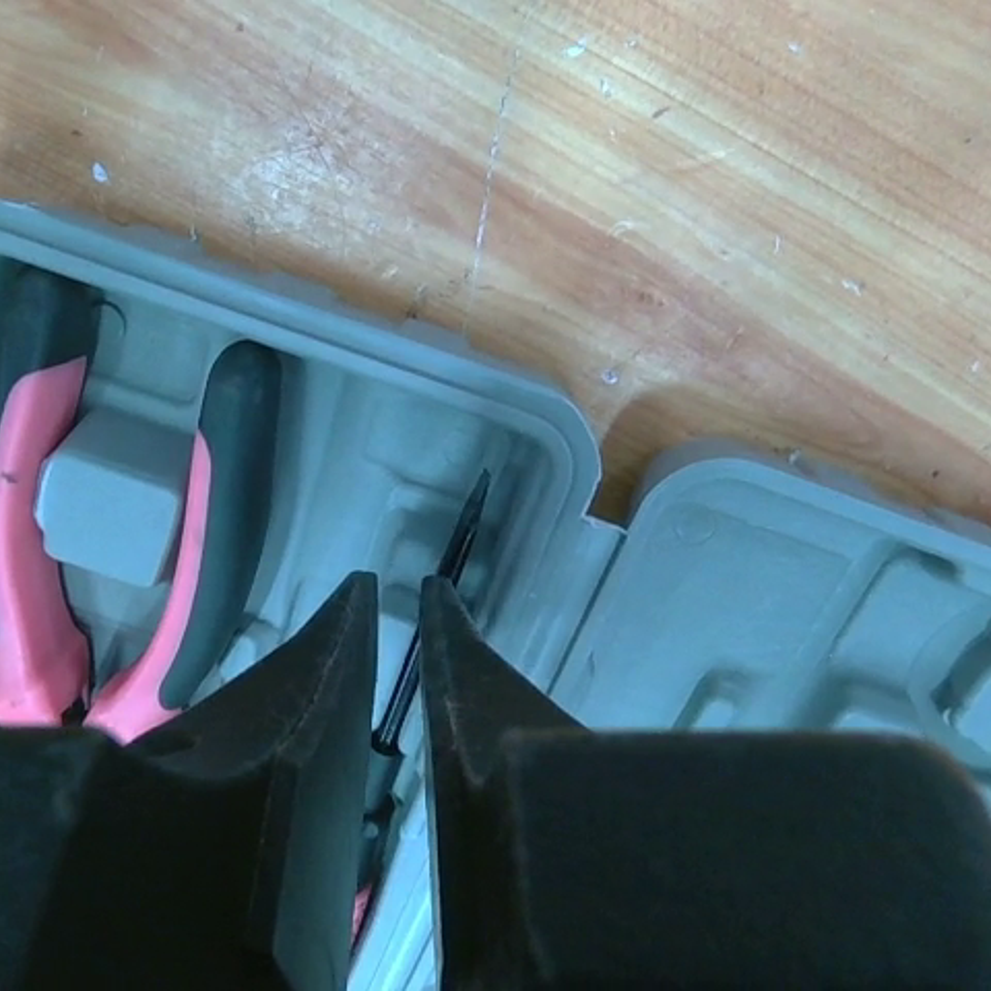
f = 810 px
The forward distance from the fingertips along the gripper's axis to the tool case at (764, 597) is 0.7 centimeters.
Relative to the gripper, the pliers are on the left.
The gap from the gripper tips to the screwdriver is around 4.7 centimeters.
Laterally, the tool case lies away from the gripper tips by 7.4 centimeters right.
